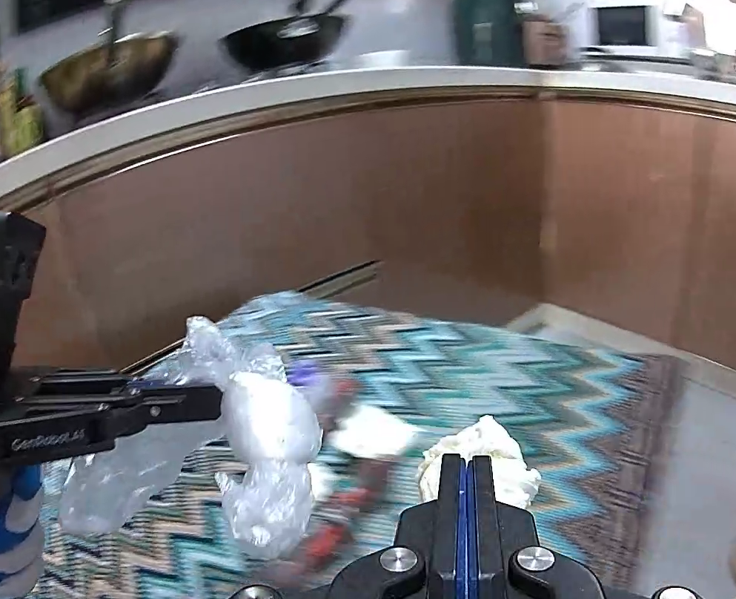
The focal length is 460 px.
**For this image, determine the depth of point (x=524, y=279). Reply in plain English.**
Around 125.5 cm.

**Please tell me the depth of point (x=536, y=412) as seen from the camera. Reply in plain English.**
Close to 37.9 cm.

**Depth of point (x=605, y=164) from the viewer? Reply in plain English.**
Its depth is about 102.4 cm.

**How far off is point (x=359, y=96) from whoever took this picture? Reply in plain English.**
Estimated at 79.3 cm.

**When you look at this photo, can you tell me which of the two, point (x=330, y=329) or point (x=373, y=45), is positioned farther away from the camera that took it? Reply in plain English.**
I'd go with point (x=373, y=45).

